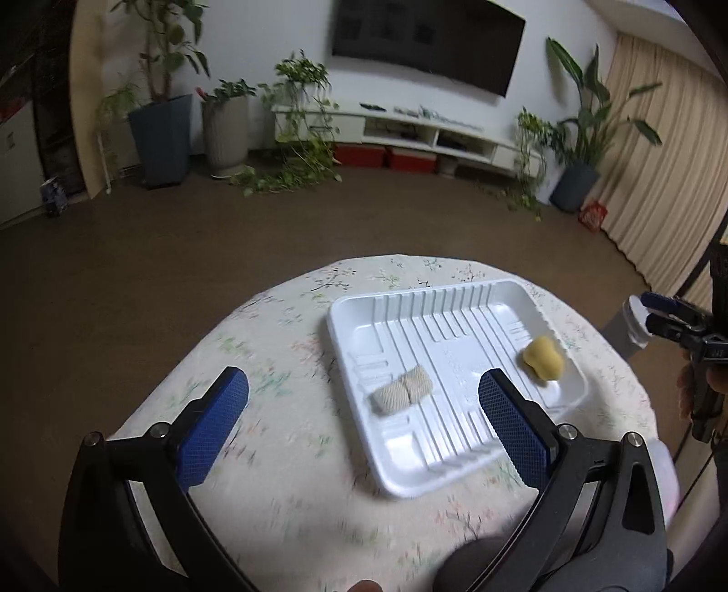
From where the picture was taken, the surface at (502, 273) is about 41.5 cm away.
As the crow flies, the surface at (589, 301) to the white ribbed plastic tray seen at (345, 313) is 159.7 cm.
The camera's distance to the surface at (576, 354) comes out to 31.4 cm.
The segment joining the yellow peanut-shaped sponge seen at (543, 358) and the floral cloth seen at (282, 477) has a length of 28.9 cm.
Seen from the camera, the yellow peanut-shaped sponge seen at (543, 358) lies at a depth of 26.2 cm.
Depth comparison of the white ribbed plastic tray seen at (345, 313) and the low white TV shelf seen at (432, 132): the farther is the low white TV shelf.
The estimated depth of the floral cloth seen at (282, 477) from the camera is 18.0 cm.
